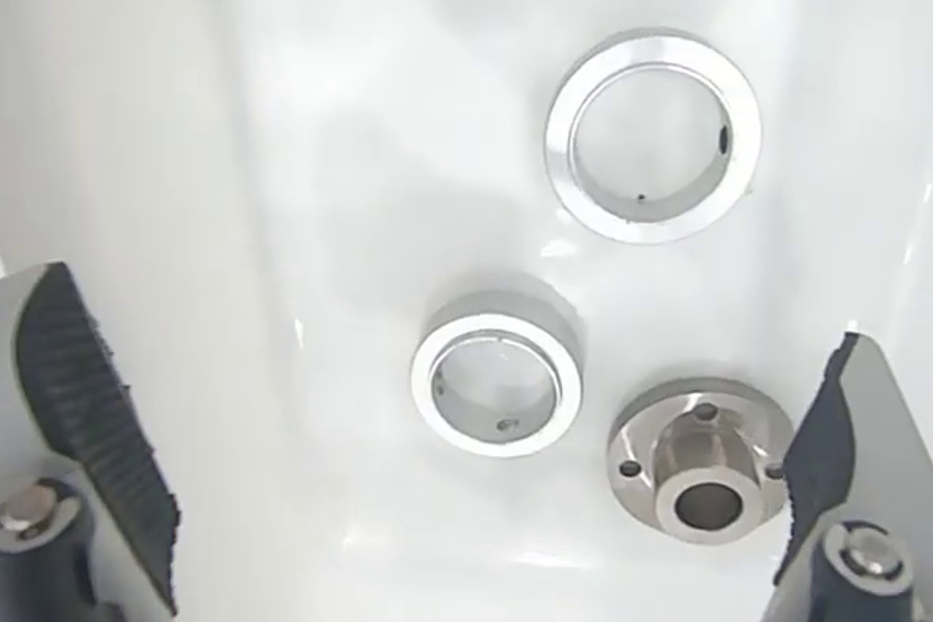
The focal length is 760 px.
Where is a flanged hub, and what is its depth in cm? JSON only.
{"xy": [698, 469], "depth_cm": 20.5}
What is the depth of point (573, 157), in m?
0.180
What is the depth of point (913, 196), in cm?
18.4
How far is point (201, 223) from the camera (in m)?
0.221
